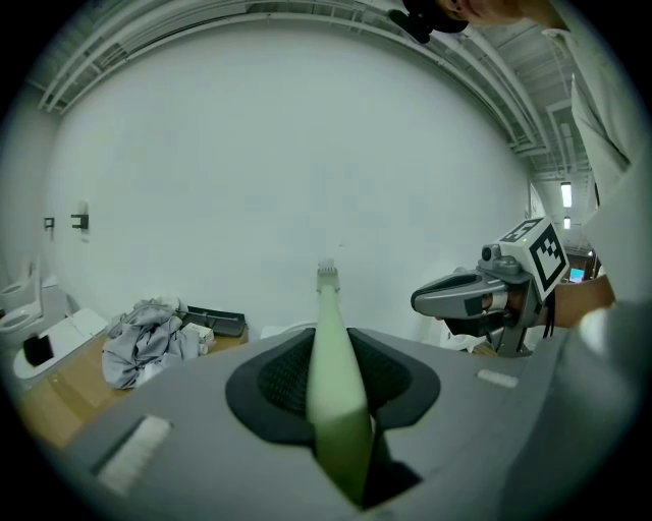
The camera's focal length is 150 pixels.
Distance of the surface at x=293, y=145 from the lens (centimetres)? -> 52.7
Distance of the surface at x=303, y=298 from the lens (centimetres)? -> 62.5
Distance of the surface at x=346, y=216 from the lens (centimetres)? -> 61.1
